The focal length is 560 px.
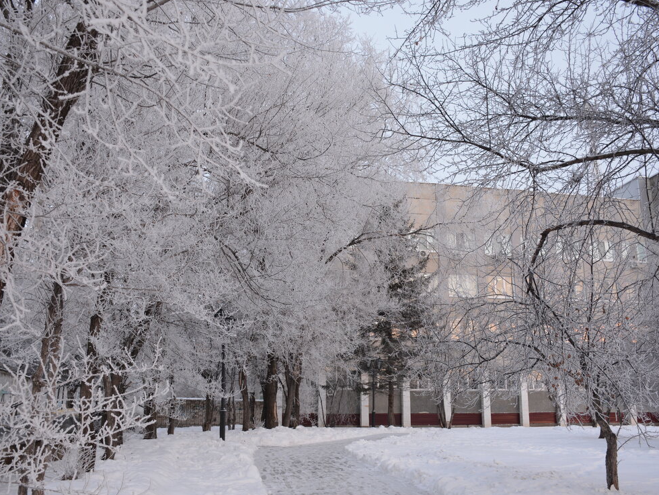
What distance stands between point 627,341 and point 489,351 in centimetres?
302

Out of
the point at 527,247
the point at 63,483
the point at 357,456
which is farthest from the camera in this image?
the point at 357,456

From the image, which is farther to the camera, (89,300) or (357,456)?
(357,456)

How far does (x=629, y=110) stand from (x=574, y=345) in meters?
2.45

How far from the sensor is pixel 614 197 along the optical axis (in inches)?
207

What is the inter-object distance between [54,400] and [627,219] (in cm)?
544

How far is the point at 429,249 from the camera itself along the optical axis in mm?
26447

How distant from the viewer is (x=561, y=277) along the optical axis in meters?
6.64

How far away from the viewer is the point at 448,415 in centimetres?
3094

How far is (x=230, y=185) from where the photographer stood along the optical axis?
7.69 meters

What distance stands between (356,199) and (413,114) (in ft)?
42.1

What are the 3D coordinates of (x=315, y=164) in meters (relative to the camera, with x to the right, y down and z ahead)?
(-0.22, -1.30, 8.87)

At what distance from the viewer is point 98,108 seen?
18.5 feet

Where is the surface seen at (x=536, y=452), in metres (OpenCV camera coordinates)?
(5.77, 5.72, 15.66)

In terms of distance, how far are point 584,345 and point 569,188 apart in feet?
7.28

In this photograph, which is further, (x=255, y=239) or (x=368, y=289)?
(x=368, y=289)

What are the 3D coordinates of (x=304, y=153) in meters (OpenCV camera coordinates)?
(-0.38, -1.46, 8.82)

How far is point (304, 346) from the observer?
71.6 feet

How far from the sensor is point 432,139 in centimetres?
531

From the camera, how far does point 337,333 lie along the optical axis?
72.3ft

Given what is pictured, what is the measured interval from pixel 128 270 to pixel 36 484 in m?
3.49

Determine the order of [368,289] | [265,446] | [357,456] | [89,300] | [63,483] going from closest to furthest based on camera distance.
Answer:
[63,483] → [89,300] → [357,456] → [265,446] → [368,289]

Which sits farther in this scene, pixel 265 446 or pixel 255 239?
pixel 265 446
